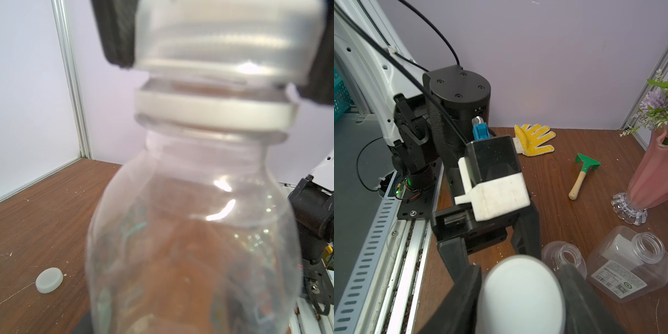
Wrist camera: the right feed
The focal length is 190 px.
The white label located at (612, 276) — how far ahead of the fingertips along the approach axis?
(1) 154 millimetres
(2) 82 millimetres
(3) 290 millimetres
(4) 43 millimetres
(1)
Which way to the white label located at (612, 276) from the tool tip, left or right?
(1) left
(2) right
(2)
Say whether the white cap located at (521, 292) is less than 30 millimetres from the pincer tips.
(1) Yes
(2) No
(1)
